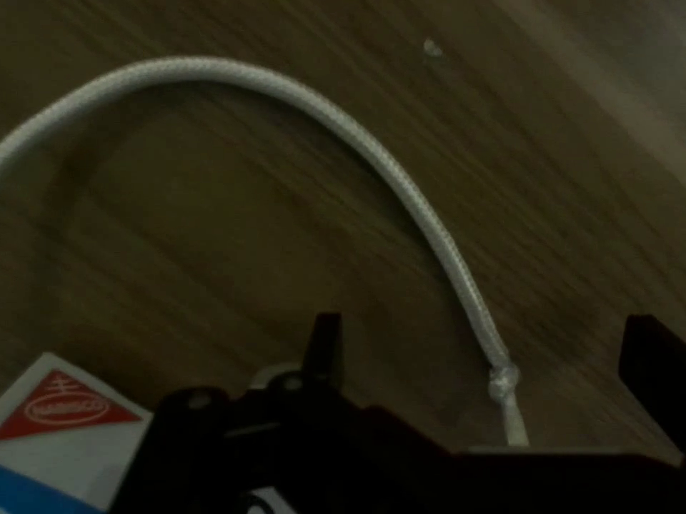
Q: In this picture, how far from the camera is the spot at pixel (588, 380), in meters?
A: 0.175 m
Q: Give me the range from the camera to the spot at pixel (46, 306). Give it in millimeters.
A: 174 mm
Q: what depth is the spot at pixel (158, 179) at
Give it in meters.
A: 0.159 m
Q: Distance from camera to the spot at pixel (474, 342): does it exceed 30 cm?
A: No
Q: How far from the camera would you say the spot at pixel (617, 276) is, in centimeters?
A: 16.1 cm
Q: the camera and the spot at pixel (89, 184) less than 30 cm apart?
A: Yes
